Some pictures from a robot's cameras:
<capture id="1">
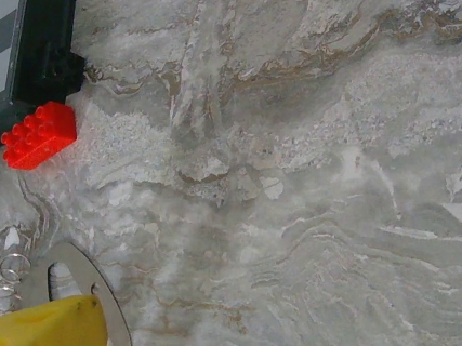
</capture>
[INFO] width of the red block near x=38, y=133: 4 centimeters
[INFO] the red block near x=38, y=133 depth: 33 centimeters
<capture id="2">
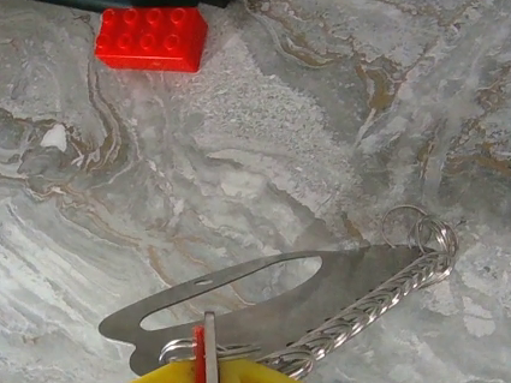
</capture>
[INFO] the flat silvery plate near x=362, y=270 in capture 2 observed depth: 22 centimeters
